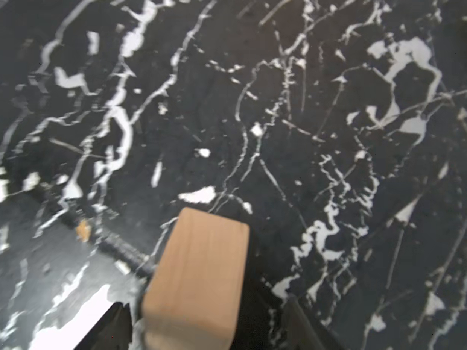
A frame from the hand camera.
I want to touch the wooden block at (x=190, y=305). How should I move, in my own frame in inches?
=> 0.2 left, then 0.9 up, then 0.5 back
